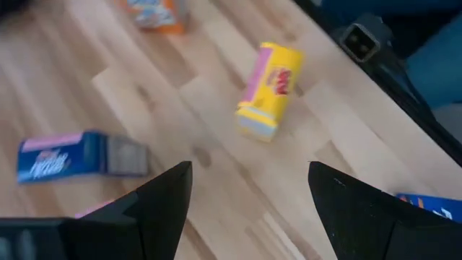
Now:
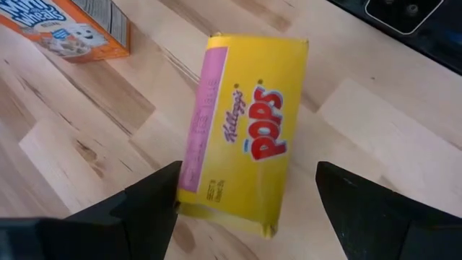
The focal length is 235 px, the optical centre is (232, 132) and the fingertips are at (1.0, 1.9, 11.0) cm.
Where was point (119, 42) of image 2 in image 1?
[181, 25]
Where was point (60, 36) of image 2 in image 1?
[147, 13]
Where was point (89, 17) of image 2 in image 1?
[174, 6]
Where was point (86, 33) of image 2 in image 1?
[165, 15]
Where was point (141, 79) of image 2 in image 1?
[190, 53]
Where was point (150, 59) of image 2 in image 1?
[198, 41]
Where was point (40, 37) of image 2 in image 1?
[135, 11]
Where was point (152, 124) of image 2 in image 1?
[194, 84]
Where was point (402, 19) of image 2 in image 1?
[359, 52]
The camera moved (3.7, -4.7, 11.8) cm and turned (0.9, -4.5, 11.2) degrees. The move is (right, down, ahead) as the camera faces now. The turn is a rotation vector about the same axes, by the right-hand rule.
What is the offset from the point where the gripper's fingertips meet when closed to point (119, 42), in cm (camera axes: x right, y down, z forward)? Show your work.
In image 1: (181, 25)
Lens distortion: small
With the camera's turn undone = (181, 25) rotated by (-0.9, 4.5, -11.2) degrees = (181, 41)
Parallax in x = 181 - 119 = 62 px
Pixels from centre = 181 - 232 = -51 px
Depth = (focal length * move right - pixels from centre * move ahead) / parallax = (235 * 3.7 - (-51) * 11.8) / 62 = (869.5 - (-601.8)) / 62 = 1471.3 / 62 = 23.7 cm
Right of the camera ~ -11.5 cm
Down from the camera ~ -9.2 cm
Offset = (right, down, depth) - fingertips = (-11.5, -9.2, 23.7) - (1.0, 1.9, 11.0) = (-12.5, -11.1, 12.7) cm
Would closing now pinch that exact spot? no
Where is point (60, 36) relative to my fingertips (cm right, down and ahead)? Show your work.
In image 1: (147, 13)
Lens distortion: small
With the camera's turn undone = (147, 13) rotated by (-0.9, 4.5, -11.2) degrees = (148, 37)
Parallax in x = 148 - 60 = 88 px
Pixels from centre = 148 - 232 = -84 px
Depth = (focal length * move right - pixels from centre * move ahead) / parallax = (235 * 3.7 - (-84) * 11.8) / 88 = (869.5 - (-991.2)) / 88 = 1860.7 / 88 = 21.1 cm
Right of the camera ~ -15.7 cm
Down from the camera ~ -8.7 cm
Offset = (right, down, depth) - fingertips = (-15.7, -8.7, 21.1) - (1.0, 1.9, 11.0) = (-16.7, -10.6, 10.1) cm
Would closing now pinch that exact spot? no
